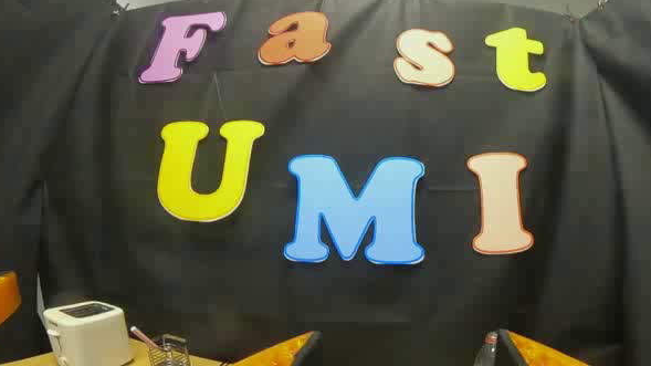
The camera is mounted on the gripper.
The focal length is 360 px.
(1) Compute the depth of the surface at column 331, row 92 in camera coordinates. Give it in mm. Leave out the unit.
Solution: 1033
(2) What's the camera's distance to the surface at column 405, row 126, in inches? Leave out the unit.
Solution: 38.2
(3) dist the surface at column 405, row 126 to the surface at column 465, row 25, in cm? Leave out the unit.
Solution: 52.3
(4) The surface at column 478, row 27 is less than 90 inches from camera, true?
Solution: Yep
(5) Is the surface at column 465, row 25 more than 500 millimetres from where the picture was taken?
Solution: Yep
